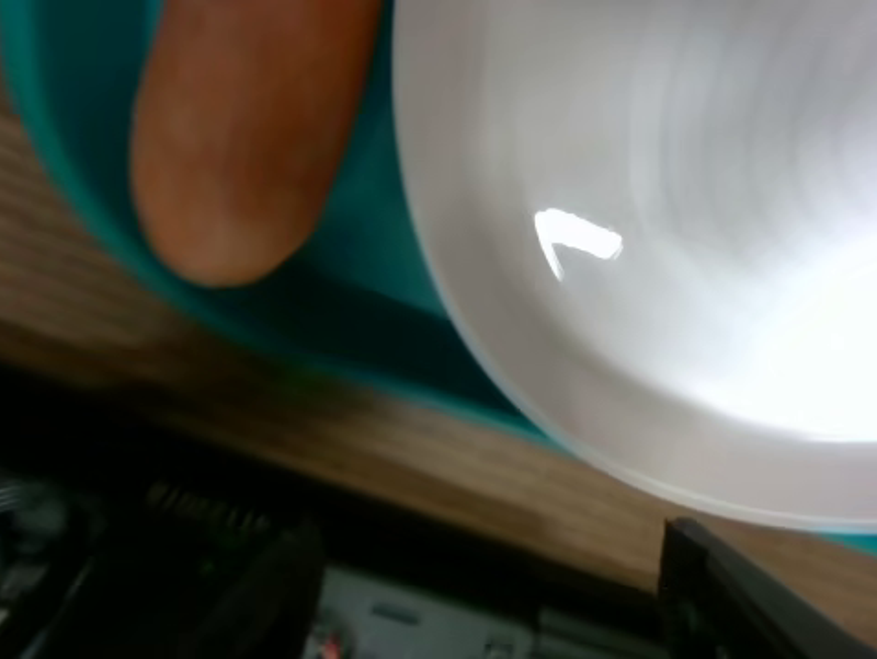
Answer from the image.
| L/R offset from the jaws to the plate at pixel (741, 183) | 0.047 metres to the right |
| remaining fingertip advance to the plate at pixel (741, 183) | 0.040 metres |
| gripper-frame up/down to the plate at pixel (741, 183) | 0.048 metres up |
